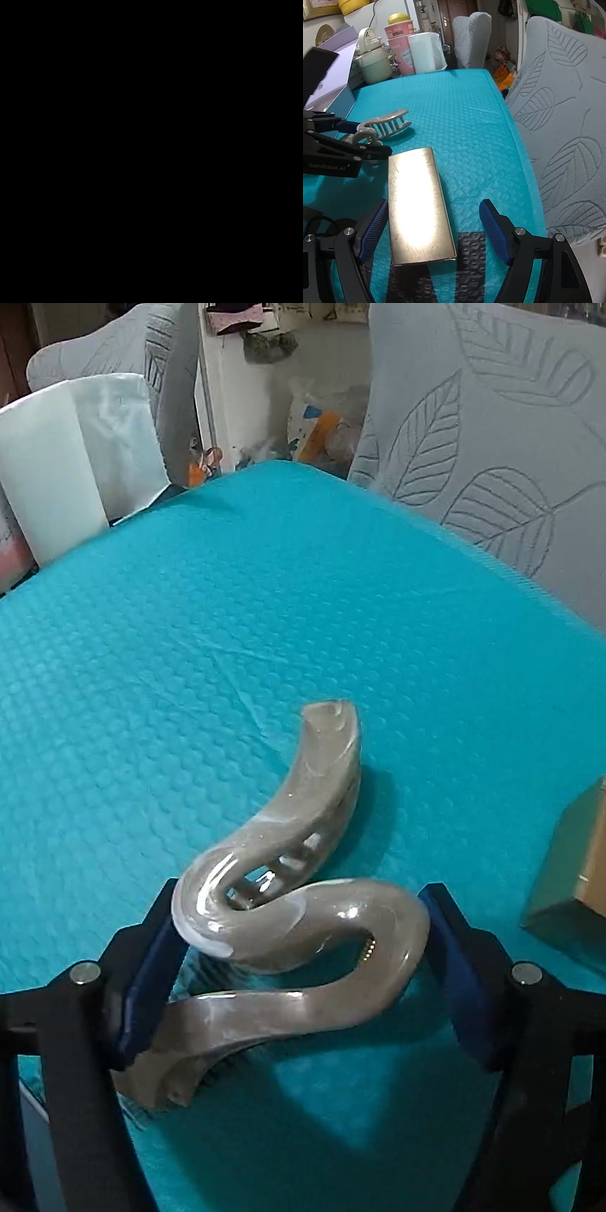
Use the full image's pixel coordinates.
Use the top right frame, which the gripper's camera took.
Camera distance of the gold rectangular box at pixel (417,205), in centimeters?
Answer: 10.3
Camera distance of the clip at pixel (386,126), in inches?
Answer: 7.8
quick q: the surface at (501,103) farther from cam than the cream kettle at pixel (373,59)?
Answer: No
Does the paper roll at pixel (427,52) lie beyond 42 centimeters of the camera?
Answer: No
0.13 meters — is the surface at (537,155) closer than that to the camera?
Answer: No
